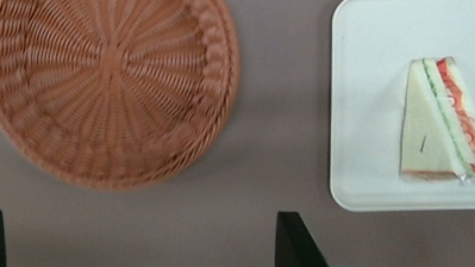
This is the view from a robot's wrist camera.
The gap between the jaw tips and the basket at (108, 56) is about 15.7in.
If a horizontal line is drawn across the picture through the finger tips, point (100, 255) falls below it.
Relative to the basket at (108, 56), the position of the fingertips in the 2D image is lower.
